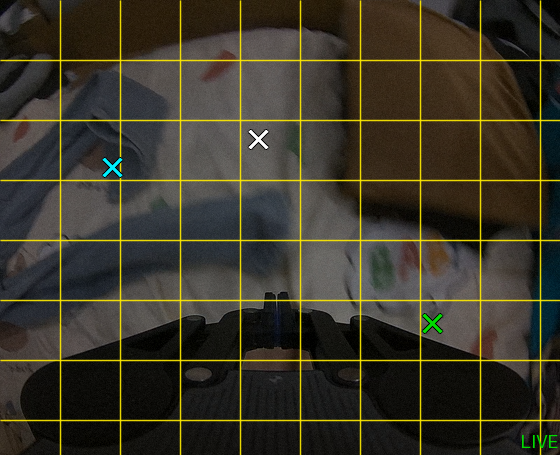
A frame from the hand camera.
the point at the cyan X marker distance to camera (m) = 0.295
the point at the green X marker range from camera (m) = 0.218
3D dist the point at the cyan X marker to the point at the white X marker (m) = 0.208
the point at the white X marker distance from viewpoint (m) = 0.315
